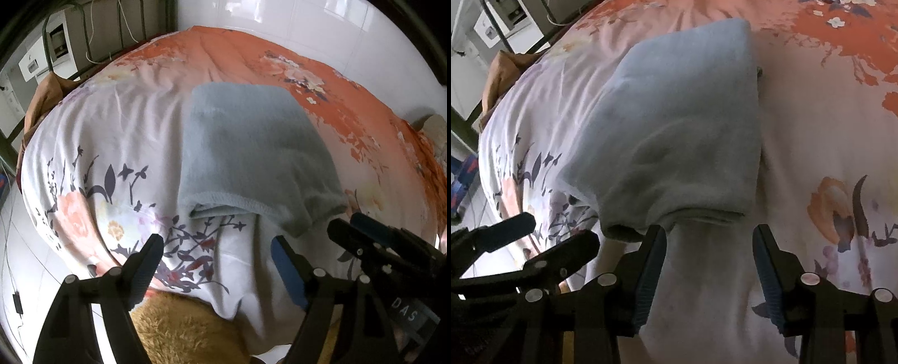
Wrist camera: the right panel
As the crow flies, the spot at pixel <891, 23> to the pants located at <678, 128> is 0.343 metres.
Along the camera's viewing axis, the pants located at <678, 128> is 0.173 metres out.
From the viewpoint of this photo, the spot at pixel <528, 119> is 0.311 metres away.
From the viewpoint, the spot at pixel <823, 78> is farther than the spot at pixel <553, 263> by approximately 0.081 metres.
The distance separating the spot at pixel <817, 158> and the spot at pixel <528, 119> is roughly 0.354 metres.
